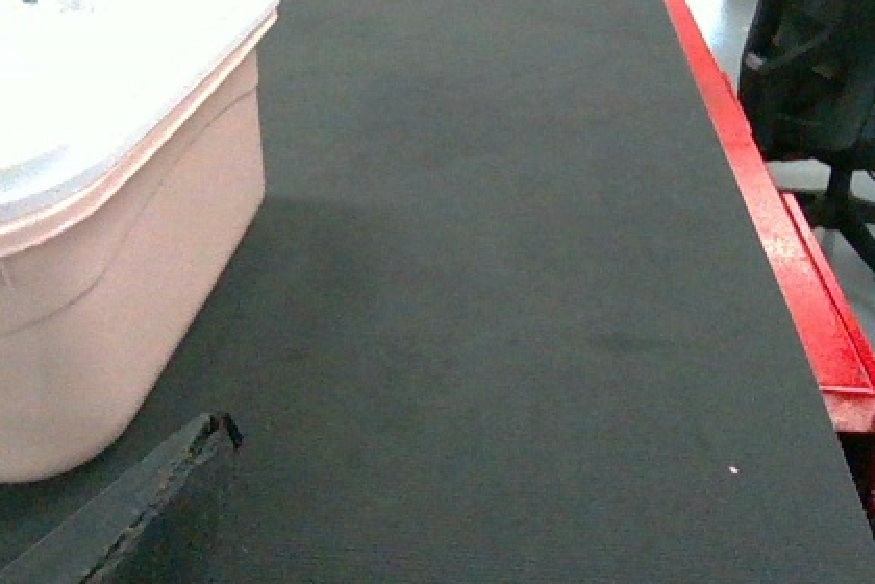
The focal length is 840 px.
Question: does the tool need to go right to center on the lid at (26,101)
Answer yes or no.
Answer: no

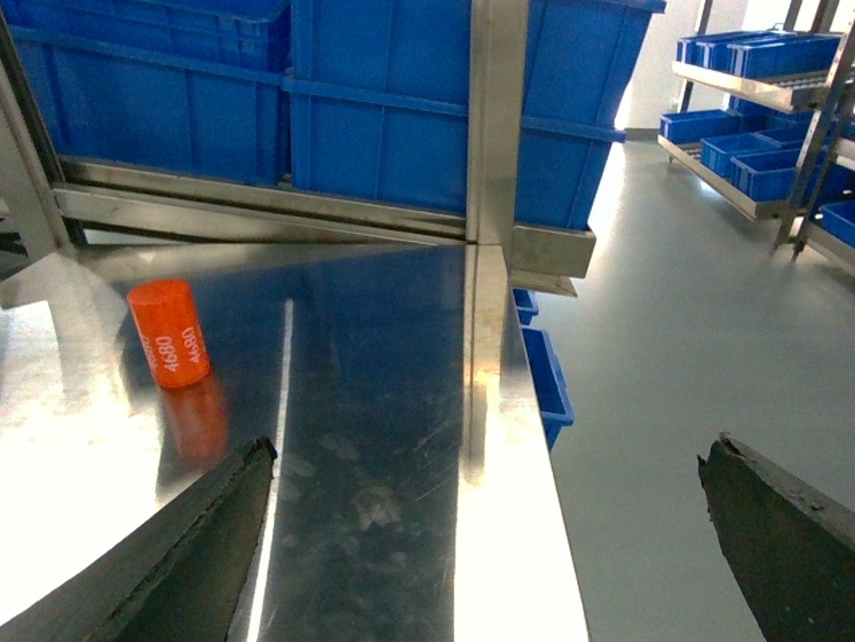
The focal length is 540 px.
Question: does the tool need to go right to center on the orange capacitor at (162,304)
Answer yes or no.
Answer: no

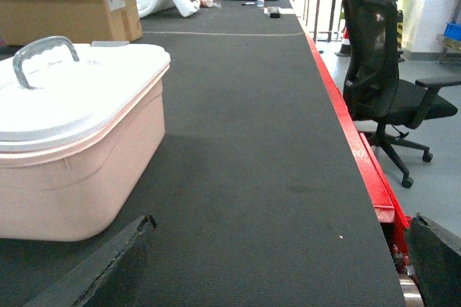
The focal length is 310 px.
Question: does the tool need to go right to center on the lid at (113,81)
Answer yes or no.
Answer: no

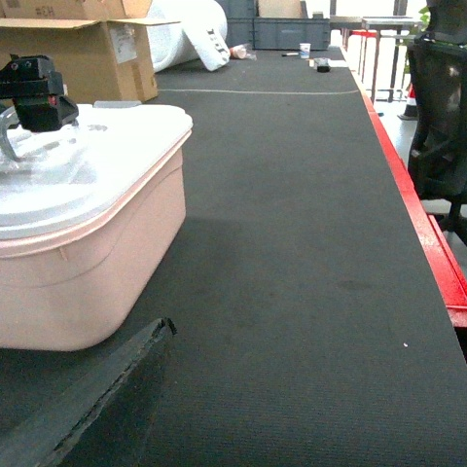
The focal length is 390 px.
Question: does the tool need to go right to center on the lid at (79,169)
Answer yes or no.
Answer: no

